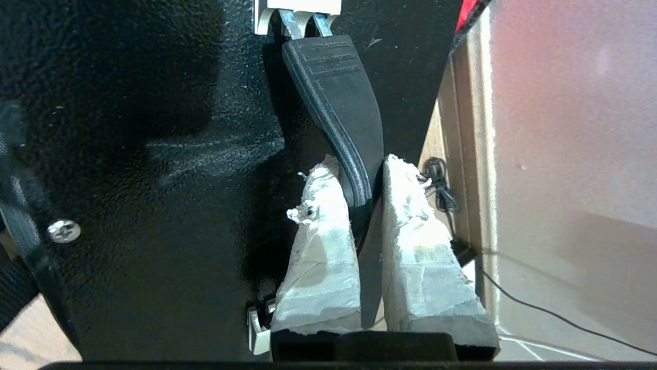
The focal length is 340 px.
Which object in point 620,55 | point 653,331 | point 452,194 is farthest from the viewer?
point 452,194

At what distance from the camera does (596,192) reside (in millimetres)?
353

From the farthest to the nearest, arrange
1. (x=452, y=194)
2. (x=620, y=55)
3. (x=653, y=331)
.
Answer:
(x=452, y=194) → (x=653, y=331) → (x=620, y=55)

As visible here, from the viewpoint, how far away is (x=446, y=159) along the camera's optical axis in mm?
503

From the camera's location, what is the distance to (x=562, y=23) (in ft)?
0.979

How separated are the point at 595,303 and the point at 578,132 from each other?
9.56 inches

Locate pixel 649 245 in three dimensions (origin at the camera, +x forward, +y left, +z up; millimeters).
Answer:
(338, -324, -61)

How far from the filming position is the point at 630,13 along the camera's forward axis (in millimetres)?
259

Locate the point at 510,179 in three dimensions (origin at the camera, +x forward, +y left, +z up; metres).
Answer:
(0.436, -0.234, 0.007)

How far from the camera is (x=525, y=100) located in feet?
1.194

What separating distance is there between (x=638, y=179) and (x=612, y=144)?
41 millimetres

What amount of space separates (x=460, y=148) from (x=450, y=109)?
0.189 feet

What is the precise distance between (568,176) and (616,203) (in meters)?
0.050

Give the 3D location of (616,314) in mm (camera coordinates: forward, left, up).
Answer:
(411, -355, -159)

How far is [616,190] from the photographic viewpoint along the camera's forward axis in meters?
0.335

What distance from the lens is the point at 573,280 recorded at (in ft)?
1.441

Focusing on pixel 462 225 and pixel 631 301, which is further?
pixel 462 225

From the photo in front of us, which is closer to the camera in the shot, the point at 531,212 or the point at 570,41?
the point at 570,41

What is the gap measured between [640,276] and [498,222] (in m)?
0.166

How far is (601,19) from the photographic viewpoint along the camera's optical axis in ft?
0.902

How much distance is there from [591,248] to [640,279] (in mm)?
51

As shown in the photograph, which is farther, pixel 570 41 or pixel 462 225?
pixel 462 225

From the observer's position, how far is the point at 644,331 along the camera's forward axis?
39.2 cm
